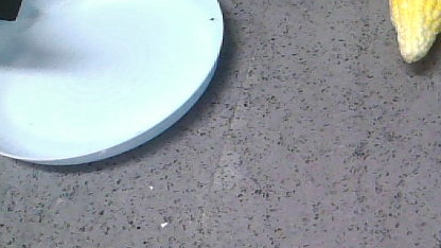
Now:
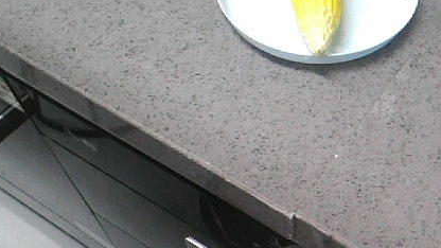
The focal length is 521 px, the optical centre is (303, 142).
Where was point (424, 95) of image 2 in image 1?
[273, 138]
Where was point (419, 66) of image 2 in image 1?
[255, 101]
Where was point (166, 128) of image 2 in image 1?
out of view
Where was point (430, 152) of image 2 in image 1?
[304, 212]
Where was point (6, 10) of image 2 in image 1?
out of view
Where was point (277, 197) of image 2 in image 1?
out of view
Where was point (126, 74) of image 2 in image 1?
out of view
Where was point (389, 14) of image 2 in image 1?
[198, 49]
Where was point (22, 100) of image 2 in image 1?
out of view
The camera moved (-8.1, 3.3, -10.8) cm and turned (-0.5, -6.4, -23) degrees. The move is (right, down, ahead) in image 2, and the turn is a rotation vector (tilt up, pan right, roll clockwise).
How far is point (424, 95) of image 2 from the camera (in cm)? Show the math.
Same point in image 1: (273, 138)
Lens distortion: small
Corrected for the turn = (273, 138) rotated by (0.5, 6.4, 23) degrees = (335, 134)
Shift in x = 335 - 424 = -89 px
Pixels from centre = 335 - 303 = 32 px
Depth = (focal length × move right - pixels from centre × move ahead) / shift = (521 × (-8.1) - 32 × (-10.8)) / (-89) = (-4220.1 - (-345.6)) / (-89) = -3874.5 / (-89) = 43.5 cm
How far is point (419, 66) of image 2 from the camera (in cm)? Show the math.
Same point in image 1: (255, 101)
Lens distortion: small
Corrected for the turn = (255, 101) rotated by (0.5, 6.4, 23) degrees = (332, 93)
Shift in x = 332 - 419 = -87 px
Pixels from centre = 332 - 303 = 29 px
Depth = (focal length × move right - pixels from centre × move ahead) / shift = (521 × (-8.1) - 29 × (-10.8)) / (-87) = (-4220.1 - (-313.2)) / (-87) = -3906.9 / (-87) = 44.9 cm
